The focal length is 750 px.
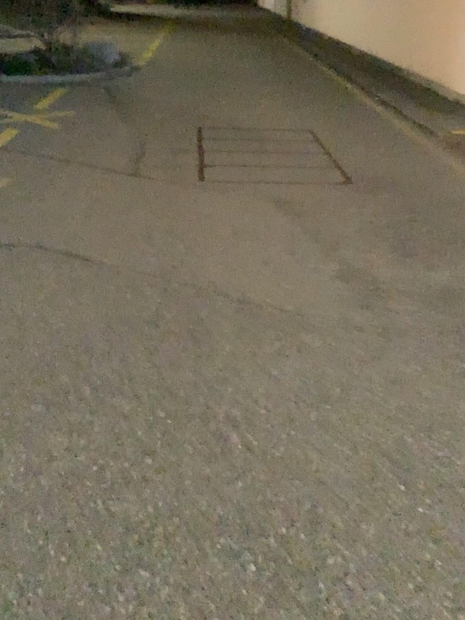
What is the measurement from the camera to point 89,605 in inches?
72.4

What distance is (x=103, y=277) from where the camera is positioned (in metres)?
3.67

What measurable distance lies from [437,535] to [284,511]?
1.40 feet

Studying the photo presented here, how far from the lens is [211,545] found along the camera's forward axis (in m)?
2.03

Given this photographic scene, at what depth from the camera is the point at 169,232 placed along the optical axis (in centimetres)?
432

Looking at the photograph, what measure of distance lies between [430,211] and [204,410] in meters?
2.86

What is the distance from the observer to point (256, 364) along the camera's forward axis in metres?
2.93

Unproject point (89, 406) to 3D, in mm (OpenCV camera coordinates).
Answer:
(-491, 331, 2632)

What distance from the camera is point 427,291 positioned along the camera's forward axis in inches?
144

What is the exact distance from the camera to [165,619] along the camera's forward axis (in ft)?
5.94

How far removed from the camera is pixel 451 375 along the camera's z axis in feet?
9.49

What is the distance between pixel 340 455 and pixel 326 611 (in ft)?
2.10

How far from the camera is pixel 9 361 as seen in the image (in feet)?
9.50

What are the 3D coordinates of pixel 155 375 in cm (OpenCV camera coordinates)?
(-29, 24, 284)

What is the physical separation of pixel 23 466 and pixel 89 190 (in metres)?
2.94

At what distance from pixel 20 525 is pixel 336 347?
1.47 m

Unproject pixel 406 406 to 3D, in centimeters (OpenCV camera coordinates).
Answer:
(62, 35, 268)

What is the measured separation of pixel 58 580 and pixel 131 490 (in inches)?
14.8
